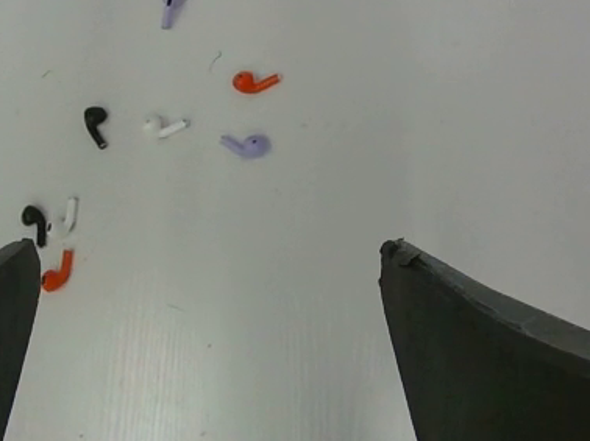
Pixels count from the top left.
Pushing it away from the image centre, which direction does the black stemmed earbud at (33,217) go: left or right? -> left
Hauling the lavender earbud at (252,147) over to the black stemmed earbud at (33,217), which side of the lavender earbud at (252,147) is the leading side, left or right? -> left
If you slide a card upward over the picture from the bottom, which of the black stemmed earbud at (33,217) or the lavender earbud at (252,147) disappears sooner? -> the black stemmed earbud
